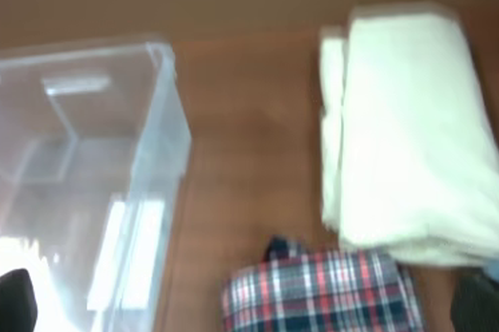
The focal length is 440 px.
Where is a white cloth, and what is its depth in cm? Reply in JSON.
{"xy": [420, 201], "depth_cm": 41.2}
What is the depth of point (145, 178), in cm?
37.6
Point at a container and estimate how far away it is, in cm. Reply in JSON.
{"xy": [42, 168], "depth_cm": 58.2}
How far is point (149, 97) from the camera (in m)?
0.542
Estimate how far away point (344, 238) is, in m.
0.400
